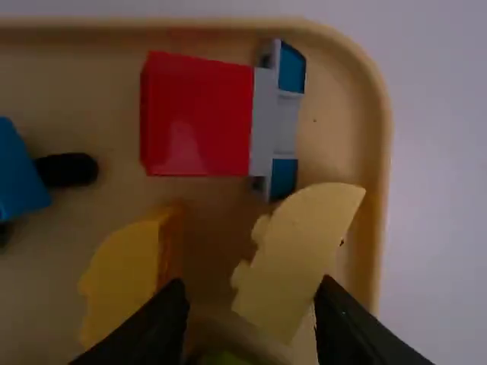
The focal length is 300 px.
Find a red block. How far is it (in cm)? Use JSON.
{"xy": [195, 99], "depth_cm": 8.1}
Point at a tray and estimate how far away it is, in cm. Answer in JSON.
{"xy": [70, 71], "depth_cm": 10.4}
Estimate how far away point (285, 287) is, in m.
0.085
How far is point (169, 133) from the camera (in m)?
0.081
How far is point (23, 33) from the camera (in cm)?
9.9
